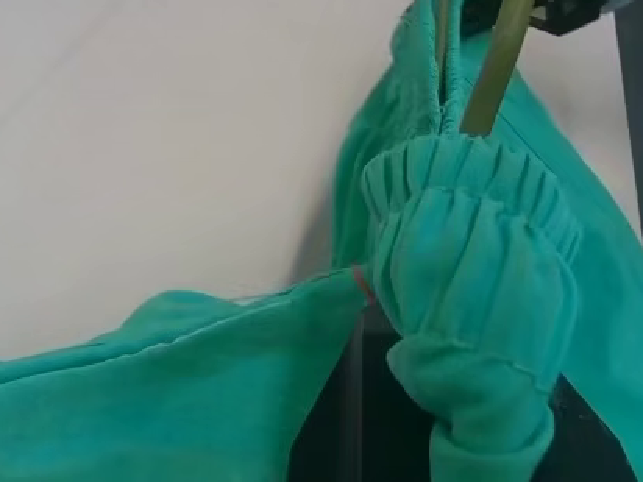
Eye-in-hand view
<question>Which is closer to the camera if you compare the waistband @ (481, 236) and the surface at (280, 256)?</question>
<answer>The waistband @ (481, 236)</answer>
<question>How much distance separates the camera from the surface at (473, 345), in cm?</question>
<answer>5.8 cm</answer>
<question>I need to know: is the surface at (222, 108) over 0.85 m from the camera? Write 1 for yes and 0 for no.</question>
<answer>0</answer>
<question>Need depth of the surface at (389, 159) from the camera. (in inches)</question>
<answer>2.8 in</answer>
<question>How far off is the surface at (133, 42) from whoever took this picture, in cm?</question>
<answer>41.9 cm</answer>
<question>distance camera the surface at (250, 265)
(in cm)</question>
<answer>30.8 cm</answer>
